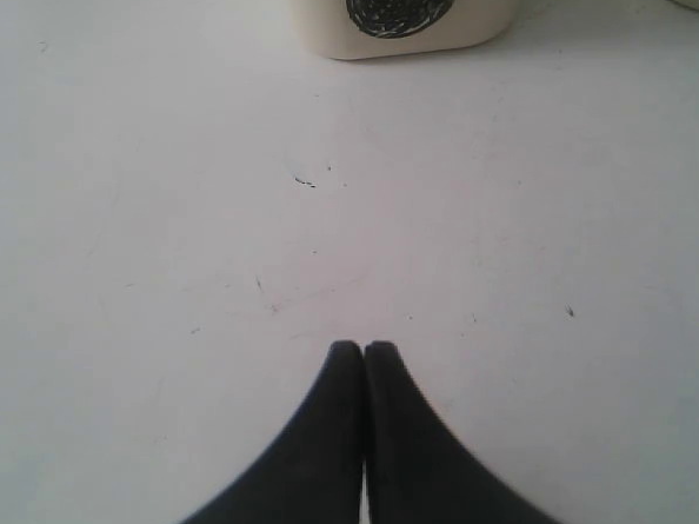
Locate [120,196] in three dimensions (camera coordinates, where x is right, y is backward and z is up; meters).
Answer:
(-0.120, -0.306, 0.035)

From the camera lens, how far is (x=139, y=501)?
207 mm

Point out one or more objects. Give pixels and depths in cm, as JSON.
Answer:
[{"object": "circle bin", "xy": [404, 21], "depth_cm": 32.9}]

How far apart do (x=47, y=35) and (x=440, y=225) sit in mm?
328

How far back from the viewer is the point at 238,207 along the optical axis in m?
0.29

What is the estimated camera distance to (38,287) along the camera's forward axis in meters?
0.27

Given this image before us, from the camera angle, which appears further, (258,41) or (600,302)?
(258,41)

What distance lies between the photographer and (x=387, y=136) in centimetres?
32.0

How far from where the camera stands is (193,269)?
272 millimetres

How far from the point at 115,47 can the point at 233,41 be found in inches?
3.24

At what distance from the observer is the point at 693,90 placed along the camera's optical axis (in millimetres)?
326

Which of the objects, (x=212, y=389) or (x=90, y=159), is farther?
(x=90, y=159)

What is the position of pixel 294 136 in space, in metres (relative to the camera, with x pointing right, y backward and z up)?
(-0.031, -0.325, 0.071)

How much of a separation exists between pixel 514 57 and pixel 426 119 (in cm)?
8.2

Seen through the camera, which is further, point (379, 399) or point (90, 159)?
point (90, 159)

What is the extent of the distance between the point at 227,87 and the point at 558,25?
219 millimetres

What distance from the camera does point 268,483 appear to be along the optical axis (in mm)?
71

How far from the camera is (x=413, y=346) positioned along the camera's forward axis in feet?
0.78
